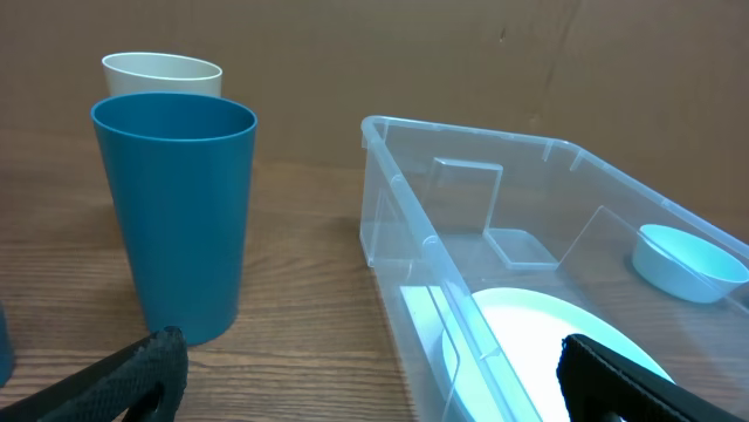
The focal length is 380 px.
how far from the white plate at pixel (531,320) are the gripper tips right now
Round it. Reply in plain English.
From the end effector fingertips to the white plate at pixel (531,320) it is 11 inches.

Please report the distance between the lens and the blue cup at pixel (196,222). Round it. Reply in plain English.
Along the camera's viewing axis, the blue cup at pixel (196,222) is 9 inches out.

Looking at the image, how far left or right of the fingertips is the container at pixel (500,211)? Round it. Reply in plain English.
Centering the tool tip on the container at pixel (500,211) calls for a sideways translation of 6 inches right.

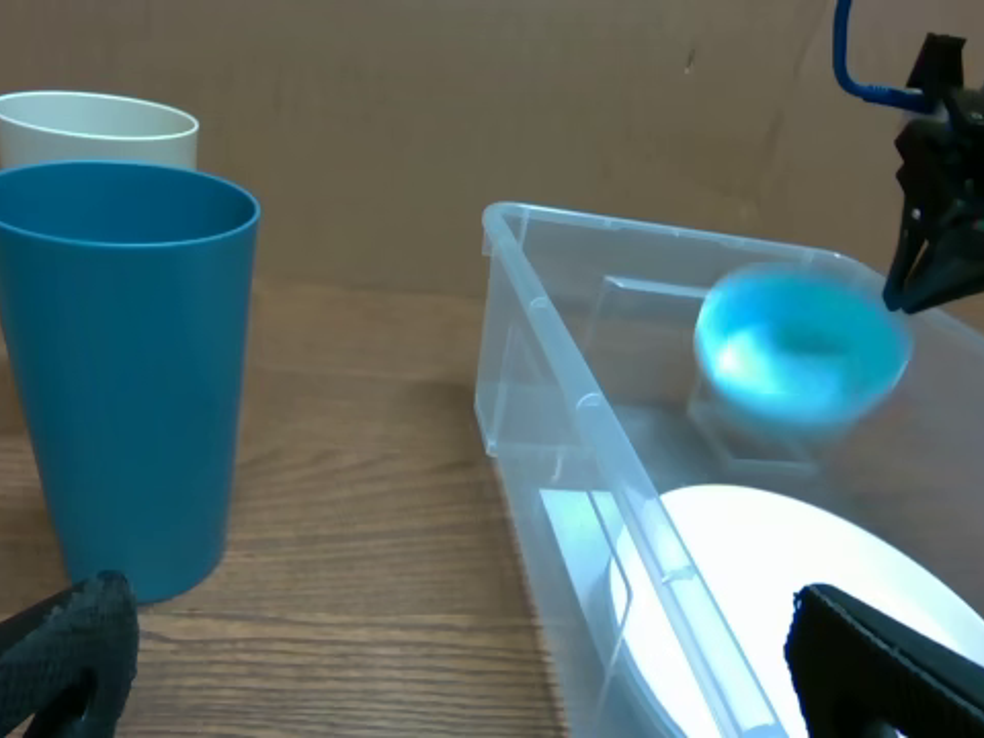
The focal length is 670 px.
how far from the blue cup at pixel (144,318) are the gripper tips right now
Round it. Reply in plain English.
From the end effector fingertips to the blue cup at pixel (144,318) it is 6 inches.

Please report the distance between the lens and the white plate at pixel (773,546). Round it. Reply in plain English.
Along the camera's viewing axis, the white plate is 14 inches out.

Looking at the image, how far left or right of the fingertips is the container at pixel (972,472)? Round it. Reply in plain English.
Centering the tool tip on the container at pixel (972,472) calls for a sideways translation of 12 inches right.

